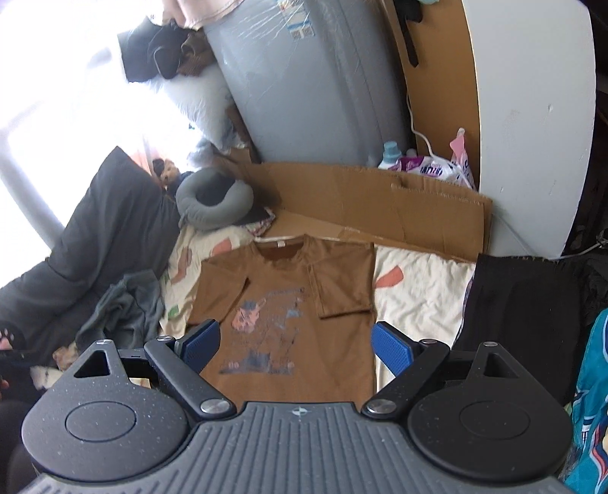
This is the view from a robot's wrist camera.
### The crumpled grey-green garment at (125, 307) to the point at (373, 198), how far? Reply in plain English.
Between the crumpled grey-green garment at (125, 307) and the point at (373, 198), the distance is 86.0 cm.

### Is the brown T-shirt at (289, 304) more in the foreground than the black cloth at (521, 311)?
No.

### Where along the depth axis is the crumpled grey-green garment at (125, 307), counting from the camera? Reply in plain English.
The crumpled grey-green garment at (125, 307) sits 81.3 cm from the camera.

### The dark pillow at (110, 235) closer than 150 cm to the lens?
Yes.

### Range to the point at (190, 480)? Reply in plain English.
The distance between the lens and the point at (190, 480) is 3.4 cm.

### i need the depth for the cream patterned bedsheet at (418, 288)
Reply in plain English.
From where the picture was taken, the cream patterned bedsheet at (418, 288) is about 64.4 cm away.

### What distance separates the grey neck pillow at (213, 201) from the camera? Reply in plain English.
In camera coordinates, the grey neck pillow at (213, 201) has a depth of 101.5 cm.

